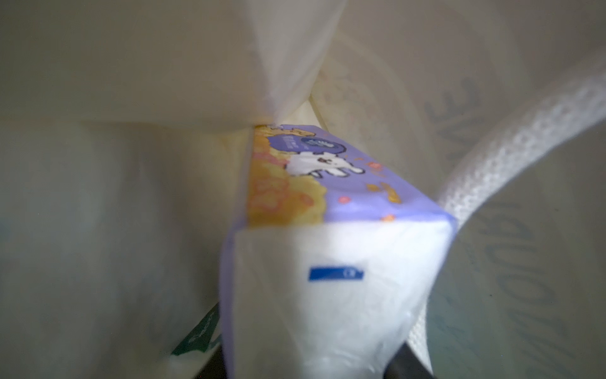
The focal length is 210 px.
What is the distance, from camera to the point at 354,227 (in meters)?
0.050

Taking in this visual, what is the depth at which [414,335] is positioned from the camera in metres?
0.070

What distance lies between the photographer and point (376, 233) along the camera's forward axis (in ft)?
0.169

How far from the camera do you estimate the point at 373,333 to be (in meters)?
0.058

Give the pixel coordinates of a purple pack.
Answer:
(347, 183)

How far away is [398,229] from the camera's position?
0.052 metres
